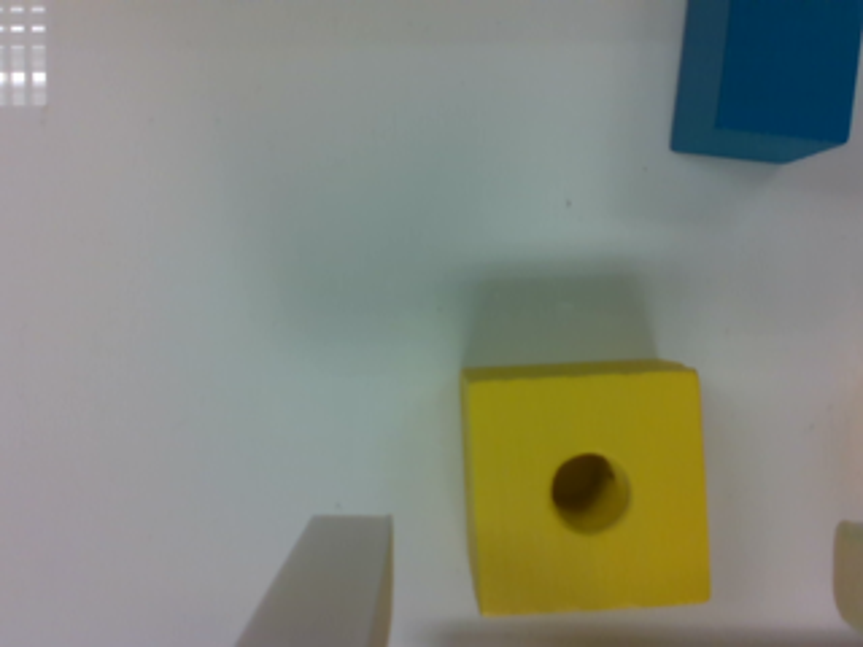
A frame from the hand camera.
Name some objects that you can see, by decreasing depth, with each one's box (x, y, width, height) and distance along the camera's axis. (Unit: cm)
yellow cube with hole: [461, 361, 248, 254]; 19.7 cm
blue block: [672, 0, 191, 164]; 17.6 cm

